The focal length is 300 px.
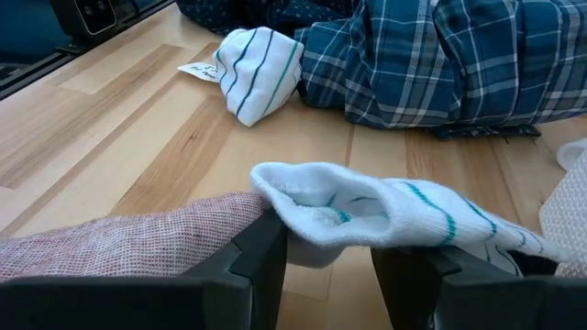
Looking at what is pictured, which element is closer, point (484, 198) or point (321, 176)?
point (321, 176)

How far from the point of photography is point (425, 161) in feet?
0.77

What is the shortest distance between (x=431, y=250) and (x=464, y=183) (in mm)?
180

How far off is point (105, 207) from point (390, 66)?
0.696 ft

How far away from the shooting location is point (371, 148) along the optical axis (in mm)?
239

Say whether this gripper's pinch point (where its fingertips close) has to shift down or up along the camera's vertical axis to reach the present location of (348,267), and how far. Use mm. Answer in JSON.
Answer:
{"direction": "down", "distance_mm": 38}

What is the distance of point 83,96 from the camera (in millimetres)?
249

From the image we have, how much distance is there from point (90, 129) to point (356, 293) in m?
0.22

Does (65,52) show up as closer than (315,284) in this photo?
No

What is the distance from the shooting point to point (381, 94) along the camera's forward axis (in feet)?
0.75

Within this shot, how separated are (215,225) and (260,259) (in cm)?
3.9

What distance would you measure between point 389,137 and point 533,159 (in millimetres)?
125

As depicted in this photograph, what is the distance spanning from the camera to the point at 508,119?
0.24 meters

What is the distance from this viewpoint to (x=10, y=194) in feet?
0.58

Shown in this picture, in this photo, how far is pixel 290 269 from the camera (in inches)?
6.34

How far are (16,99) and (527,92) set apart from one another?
40.1cm

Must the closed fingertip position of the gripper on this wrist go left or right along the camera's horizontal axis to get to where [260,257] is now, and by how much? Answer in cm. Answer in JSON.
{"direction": "left", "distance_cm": 1.9}

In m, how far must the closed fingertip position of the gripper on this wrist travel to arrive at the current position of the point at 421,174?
0.14

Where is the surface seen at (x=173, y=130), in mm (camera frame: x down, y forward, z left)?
(-28, 231, 96)

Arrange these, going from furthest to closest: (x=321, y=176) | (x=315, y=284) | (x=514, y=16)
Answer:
(x=514, y=16) → (x=315, y=284) → (x=321, y=176)

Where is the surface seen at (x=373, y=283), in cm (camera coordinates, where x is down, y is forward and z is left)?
(6.3, 16.1, -4.2)

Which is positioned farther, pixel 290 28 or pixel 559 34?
pixel 290 28

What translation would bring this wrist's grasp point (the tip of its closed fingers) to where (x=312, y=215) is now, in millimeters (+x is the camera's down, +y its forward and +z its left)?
(-4, -18, 6)

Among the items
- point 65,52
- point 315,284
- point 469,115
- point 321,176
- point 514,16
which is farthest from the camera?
point 65,52

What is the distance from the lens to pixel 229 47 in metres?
0.25

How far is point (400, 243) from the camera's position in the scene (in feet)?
0.23

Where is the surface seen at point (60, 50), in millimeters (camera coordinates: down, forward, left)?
(-114, 289, 233)
